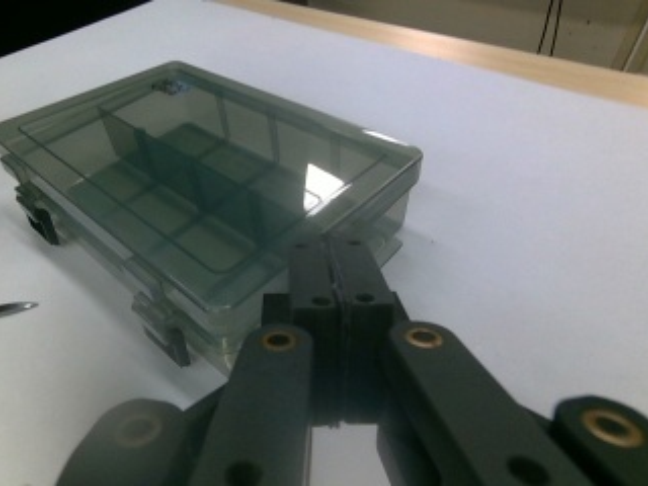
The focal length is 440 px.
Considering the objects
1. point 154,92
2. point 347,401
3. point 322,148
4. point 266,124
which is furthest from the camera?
point 154,92

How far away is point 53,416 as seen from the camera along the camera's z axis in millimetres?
171

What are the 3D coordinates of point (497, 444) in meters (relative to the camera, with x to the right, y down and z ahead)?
(0.019, 0.022, 0.050)

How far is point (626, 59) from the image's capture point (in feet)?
4.19

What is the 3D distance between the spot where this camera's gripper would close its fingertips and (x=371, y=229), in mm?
99

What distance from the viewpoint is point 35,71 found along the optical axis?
0.41 meters

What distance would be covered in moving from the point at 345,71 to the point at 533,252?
0.23 meters

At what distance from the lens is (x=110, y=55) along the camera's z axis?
43.1cm

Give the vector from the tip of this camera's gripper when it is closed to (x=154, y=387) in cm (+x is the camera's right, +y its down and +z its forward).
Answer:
(-7.0, 5.5, 6.7)

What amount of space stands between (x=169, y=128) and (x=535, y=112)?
0.27 meters

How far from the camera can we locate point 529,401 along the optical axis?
177 millimetres

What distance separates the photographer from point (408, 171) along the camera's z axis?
0.21 m

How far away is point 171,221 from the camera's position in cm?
25.0

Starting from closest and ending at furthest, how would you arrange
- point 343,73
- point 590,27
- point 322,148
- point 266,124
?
point 322,148 → point 266,124 → point 343,73 → point 590,27

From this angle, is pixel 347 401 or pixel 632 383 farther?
pixel 632 383

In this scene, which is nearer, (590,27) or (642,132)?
(642,132)

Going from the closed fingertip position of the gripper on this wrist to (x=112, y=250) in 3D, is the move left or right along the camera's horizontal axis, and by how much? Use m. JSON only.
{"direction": "left", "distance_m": 0.089}

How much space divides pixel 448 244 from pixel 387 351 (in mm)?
175

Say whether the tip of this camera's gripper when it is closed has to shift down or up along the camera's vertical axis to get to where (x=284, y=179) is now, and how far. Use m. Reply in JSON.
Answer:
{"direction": "up", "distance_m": 0.046}

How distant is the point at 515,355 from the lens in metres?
0.19

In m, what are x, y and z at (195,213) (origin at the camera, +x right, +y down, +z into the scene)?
(-0.076, -0.017, 0.253)

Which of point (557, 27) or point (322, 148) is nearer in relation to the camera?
point (322, 148)

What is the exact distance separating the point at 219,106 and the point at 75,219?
0.14 meters

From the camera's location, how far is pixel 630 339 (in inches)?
7.70

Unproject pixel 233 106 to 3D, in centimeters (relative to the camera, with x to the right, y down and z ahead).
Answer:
(-5.9, -9.0, 28.4)

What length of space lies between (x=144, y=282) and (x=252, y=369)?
124mm

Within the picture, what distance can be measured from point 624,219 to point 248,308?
20.9 cm
